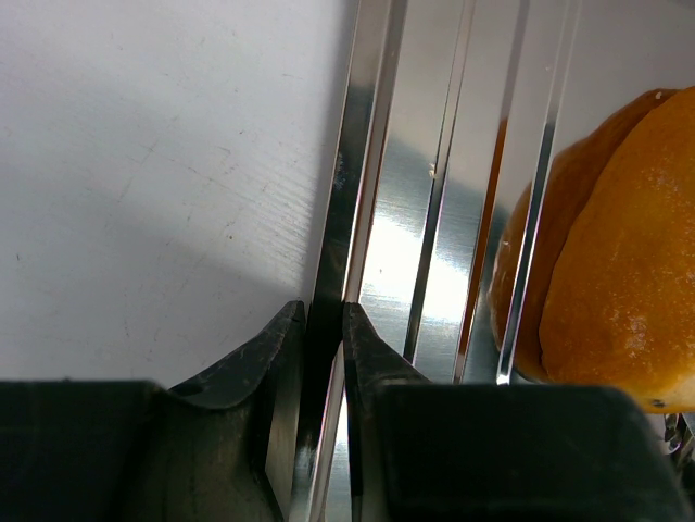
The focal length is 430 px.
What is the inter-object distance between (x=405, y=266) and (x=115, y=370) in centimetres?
10.6

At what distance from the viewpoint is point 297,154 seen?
0.144 meters

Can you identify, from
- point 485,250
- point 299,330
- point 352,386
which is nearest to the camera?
point 352,386

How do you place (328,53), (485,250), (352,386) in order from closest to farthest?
(352,386) → (328,53) → (485,250)

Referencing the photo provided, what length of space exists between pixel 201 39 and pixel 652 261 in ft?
0.546

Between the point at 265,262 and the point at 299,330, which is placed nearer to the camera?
the point at 299,330

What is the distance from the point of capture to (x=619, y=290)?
148 millimetres

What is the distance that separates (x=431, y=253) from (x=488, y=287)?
2.9cm

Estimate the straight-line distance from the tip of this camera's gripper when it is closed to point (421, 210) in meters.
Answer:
0.052

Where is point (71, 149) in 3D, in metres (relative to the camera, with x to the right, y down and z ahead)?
(-0.081, -0.035, 0.128)

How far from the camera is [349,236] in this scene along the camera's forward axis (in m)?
0.153

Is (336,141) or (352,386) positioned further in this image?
(336,141)

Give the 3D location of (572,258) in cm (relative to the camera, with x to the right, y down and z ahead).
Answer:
(9.0, -0.3, 16.4)

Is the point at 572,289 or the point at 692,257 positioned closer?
the point at 692,257

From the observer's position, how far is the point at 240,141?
0.457 feet

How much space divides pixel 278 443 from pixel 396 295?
86 millimetres

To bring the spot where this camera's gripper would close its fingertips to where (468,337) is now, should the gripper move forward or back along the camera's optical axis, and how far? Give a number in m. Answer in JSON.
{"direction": "forward", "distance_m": 0.021}

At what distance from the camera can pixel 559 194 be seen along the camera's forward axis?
0.171 m

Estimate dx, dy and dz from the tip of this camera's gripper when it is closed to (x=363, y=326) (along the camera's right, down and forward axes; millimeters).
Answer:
(12, 0, -32)

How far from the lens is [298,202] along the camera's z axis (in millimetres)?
147

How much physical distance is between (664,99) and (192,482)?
21.9 cm

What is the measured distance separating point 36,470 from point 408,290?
0.457ft

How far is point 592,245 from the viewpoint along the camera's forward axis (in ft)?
0.522

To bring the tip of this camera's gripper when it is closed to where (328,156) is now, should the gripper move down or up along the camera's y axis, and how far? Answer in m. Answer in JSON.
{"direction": "up", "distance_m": 0.055}

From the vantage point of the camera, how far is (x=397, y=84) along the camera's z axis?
0.150 meters

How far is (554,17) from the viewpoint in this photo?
161 millimetres

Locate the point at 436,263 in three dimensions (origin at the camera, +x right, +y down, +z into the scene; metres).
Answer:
(0.037, -0.001, 0.162)
